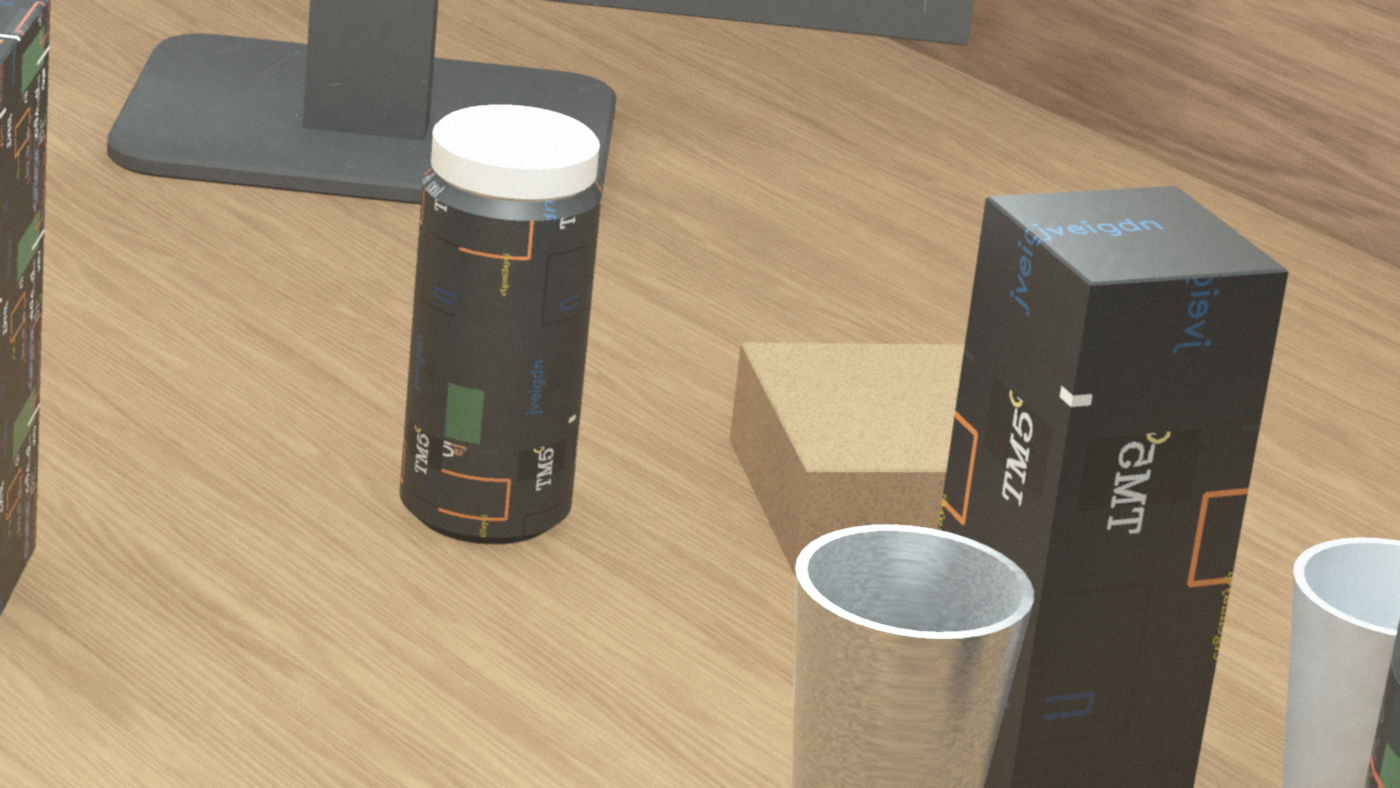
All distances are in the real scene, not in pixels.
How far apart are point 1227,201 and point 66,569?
65.9 centimetres

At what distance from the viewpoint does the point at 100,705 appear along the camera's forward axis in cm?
113.5

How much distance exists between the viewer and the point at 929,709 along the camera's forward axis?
3.304ft

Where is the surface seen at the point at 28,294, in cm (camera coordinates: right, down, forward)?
(-22.0, -3.3, 116.4)

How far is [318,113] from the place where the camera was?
1.592 m

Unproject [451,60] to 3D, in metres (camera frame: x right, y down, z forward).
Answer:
(-0.119, -0.160, 1.697)

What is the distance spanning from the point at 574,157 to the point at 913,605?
0.233 meters

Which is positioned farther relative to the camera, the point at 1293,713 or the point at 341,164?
the point at 341,164

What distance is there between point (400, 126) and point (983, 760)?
0.643 metres

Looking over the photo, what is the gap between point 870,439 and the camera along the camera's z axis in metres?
1.277

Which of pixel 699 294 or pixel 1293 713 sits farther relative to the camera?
pixel 699 294

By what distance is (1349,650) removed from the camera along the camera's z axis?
109.6 cm

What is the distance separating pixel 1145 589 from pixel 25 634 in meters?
0.370

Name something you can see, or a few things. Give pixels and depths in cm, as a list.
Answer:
- monitor (395, 94): 158.7 cm
- jar (500, 323): 122.2 cm

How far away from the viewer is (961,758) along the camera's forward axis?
102.2 cm

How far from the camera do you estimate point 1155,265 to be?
1049 millimetres

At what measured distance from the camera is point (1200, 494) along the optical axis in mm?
1081

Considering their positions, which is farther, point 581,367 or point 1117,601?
point 581,367
